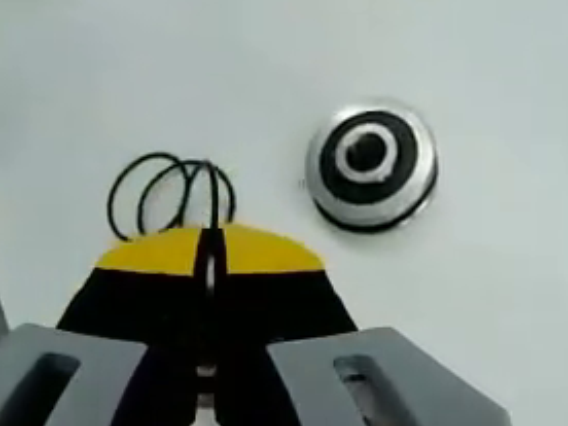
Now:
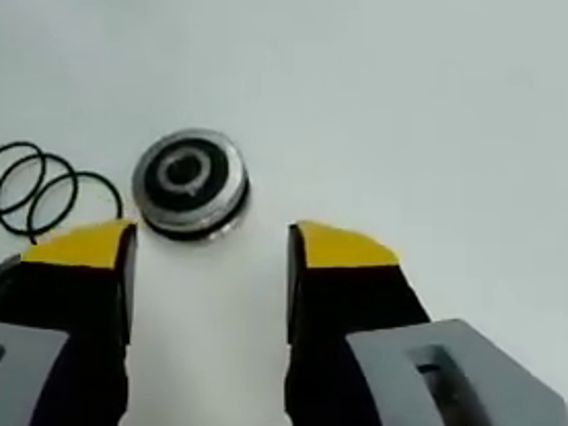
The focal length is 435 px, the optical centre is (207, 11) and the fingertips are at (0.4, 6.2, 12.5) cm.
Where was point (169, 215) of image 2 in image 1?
[358, 207]
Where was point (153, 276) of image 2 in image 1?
[347, 281]
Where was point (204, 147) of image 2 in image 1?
[385, 121]
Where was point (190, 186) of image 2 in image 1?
[377, 171]
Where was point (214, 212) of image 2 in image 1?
[409, 196]
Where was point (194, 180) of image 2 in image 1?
[381, 163]
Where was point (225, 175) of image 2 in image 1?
[414, 152]
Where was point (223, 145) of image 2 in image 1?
[404, 114]
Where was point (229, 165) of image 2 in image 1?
[417, 139]
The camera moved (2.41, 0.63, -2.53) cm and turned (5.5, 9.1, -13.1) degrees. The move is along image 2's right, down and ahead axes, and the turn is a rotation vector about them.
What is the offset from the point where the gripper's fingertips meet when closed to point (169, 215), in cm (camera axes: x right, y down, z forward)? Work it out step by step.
Same point in image 1: (358, 207)
Lens distortion: too large to triangulate
Depth ≈ 13.5 cm
Right of the camera ≈ -1.3 cm
Down from the camera ≈ 6.9 cm
Offset = (right, down, depth) - fingertips = (-1.3, 6.9, 13.5) - (0.4, 6.2, 12.5) = (-1.7, 0.7, 1.0) cm
Would closing now pinch that exact spot? maybe
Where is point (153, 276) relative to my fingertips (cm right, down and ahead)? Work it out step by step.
Same point in image 1: (347, 281)
Lens distortion: too large to triangulate
Depth ≈ 13.3 cm
Right of the camera ≈ -1.9 cm
Down from the camera ≈ 9.4 cm
Offset = (right, down, depth) - fingertips = (-1.9, 9.4, 13.3) - (0.4, 6.2, 12.5) = (-2.3, 3.2, 0.8) cm
Would closing now pinch that exact spot? no
